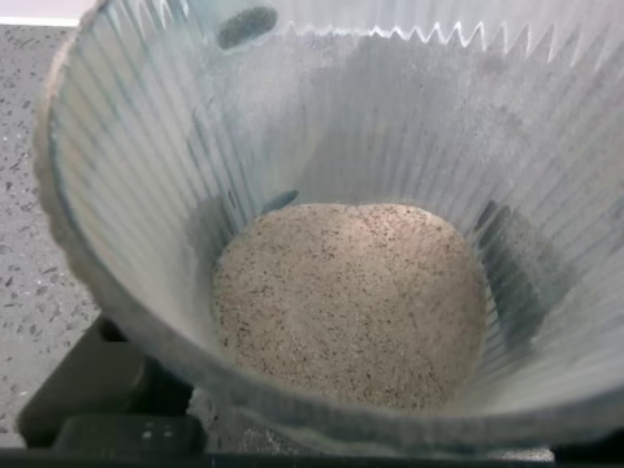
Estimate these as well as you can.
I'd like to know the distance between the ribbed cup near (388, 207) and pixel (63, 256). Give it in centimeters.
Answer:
13 cm
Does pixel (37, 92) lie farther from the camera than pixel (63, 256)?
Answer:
yes
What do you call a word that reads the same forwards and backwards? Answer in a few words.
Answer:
A palindrome
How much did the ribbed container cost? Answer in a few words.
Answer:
Can't tell from the photo.
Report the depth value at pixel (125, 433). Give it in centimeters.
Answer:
6 cm
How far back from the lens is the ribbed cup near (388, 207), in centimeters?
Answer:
16 cm
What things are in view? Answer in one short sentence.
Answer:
A clear ribbed container with speckled, grainy beige material in it, a speckled grey surface, and dark gripper parts.
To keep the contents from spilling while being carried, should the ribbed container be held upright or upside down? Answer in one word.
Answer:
Upright
